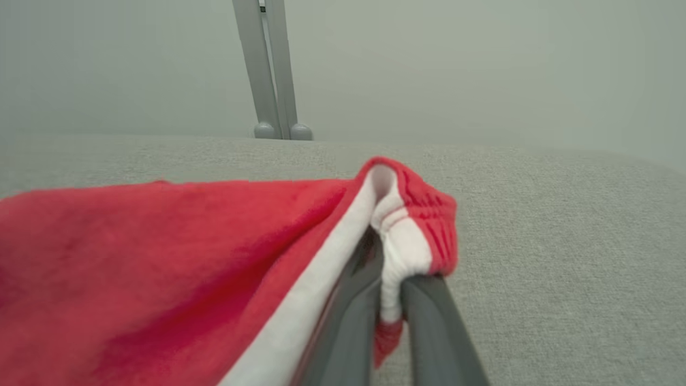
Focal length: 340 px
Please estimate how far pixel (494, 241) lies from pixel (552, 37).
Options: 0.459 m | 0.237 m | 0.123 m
0.459 m
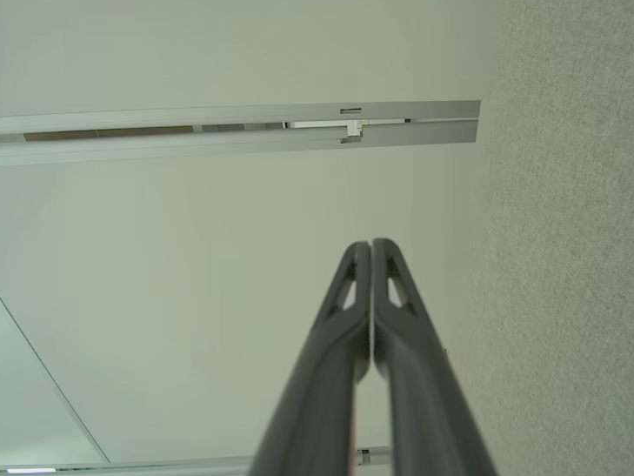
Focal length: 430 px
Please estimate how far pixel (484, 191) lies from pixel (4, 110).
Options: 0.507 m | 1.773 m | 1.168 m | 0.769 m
0.769 m
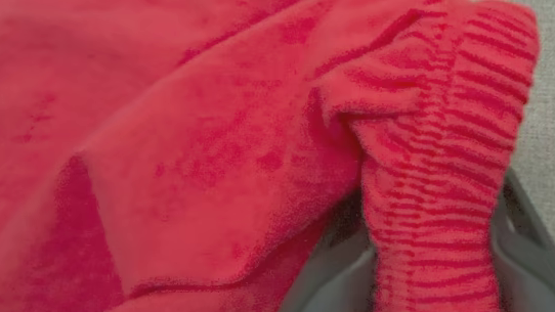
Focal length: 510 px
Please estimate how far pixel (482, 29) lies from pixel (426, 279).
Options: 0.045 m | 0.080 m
0.045 m
